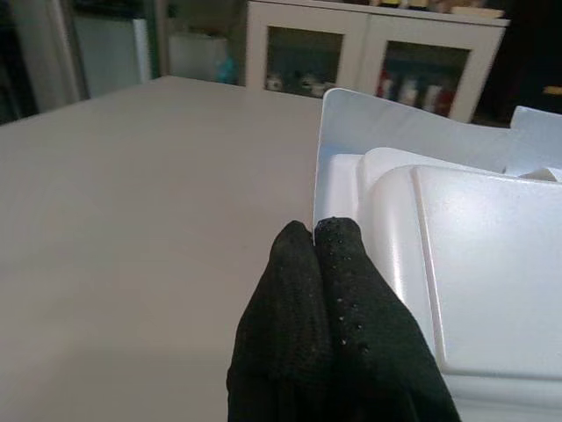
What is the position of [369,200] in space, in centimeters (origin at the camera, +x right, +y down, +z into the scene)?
(2.7, -0.3, 11.2)

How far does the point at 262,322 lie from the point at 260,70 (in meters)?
1.135

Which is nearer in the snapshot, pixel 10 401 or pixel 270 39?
pixel 10 401

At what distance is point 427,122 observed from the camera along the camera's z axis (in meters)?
0.146

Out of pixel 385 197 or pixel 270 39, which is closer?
pixel 385 197

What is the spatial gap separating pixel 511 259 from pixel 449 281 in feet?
0.070

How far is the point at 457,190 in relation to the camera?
107 mm

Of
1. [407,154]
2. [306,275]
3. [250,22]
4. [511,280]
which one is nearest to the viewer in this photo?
[306,275]

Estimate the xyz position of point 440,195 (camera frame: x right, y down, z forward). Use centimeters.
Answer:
(4.7, -0.4, 10.5)

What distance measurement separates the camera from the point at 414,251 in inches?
3.80

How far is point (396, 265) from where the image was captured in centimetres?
9.5

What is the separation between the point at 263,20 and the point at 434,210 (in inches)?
42.49

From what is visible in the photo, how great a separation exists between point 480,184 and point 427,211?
21 millimetres

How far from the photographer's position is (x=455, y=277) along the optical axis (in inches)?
3.68

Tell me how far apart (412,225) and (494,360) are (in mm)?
38

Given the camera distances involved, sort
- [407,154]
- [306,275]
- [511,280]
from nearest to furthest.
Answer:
[306,275] → [511,280] → [407,154]

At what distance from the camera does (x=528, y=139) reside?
138 millimetres

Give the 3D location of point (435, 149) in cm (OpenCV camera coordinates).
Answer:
(6.3, -2.5, 14.8)

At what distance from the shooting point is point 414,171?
0.362ft

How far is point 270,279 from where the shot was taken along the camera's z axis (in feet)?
0.232

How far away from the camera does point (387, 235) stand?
10.0 cm

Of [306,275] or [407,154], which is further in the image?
[407,154]
